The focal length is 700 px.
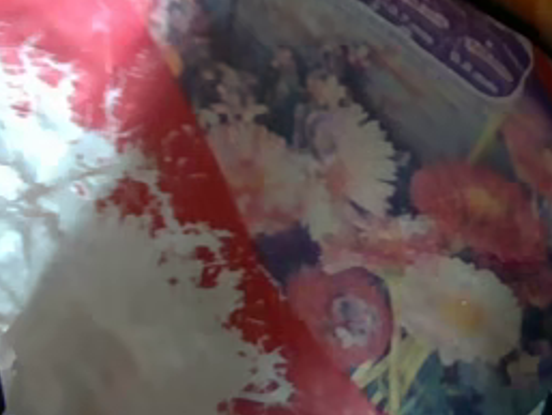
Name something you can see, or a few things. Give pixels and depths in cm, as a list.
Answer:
- tissue box [220, 158]: 9.5 cm

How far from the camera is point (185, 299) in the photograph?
0.10m

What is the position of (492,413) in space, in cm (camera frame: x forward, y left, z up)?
(9.6, -2.9, -2.7)

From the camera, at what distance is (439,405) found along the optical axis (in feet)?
0.32

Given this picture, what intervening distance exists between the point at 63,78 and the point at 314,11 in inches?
1.49

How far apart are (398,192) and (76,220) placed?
4.7cm

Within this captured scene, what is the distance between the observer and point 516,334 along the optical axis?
9.3 centimetres

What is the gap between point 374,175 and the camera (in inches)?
3.59

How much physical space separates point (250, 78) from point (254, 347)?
38 mm

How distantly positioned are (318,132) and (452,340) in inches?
1.29

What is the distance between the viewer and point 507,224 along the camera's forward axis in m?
0.09

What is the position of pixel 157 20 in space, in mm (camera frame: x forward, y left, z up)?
(93, 16, 25)

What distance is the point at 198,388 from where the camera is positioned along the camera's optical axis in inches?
4.06

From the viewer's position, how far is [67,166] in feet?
0.33

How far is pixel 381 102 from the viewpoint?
0.293 feet
